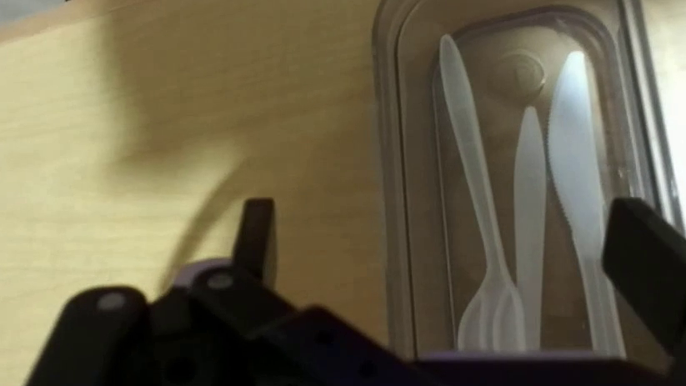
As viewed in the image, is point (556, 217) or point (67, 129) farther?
point (67, 129)

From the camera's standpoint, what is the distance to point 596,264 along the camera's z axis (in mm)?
209

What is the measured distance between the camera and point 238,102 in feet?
0.961

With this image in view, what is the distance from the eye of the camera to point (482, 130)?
23.8 centimetres

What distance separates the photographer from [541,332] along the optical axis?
0.215m

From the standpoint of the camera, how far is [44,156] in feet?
1.120

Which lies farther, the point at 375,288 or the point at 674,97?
the point at 375,288

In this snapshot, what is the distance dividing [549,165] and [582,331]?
0.058m

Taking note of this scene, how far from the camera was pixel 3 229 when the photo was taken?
343mm

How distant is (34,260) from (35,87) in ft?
0.343

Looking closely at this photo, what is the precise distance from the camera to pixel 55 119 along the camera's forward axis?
34.4cm

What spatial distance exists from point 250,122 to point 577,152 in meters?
0.146

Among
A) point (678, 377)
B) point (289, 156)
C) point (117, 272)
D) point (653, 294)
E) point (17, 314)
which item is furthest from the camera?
point (17, 314)

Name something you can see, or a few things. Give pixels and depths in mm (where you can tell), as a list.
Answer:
- clear plastic container [410,138]
- serrated knife [577,156]: 220 mm
- white plastic fork [477,164]: 236 mm
- pale utensil [531,197]: 225 mm

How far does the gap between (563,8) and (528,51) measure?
21mm

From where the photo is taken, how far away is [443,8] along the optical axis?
25.3 cm

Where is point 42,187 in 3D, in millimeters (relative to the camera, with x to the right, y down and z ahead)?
(-167, -3, 337)

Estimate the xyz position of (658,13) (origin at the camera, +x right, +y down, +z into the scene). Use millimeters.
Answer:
(115, -66, 223)
